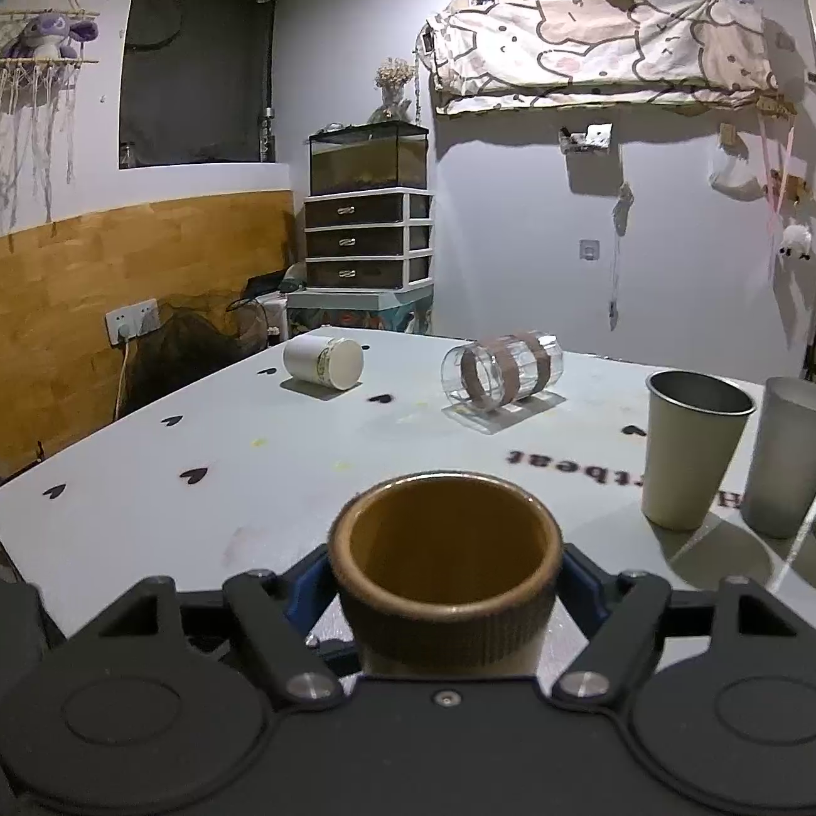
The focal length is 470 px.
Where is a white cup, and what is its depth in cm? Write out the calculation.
Position in the image: (324, 361)
Edges: (320, 386), (325, 336)
Apparent size = sqrt((325 - 320)**2 + (386 - 336)**2) = 50 px
Real size ~ 6.2 cm
Depth = focal length * real size / apparent size = 470 * 6.2 / 50 = 58.3 cm
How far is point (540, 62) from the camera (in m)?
0.937
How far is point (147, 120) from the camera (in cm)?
89.9
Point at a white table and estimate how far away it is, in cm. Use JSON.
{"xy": [191, 439], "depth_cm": 45.9}
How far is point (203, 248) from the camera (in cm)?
115.8
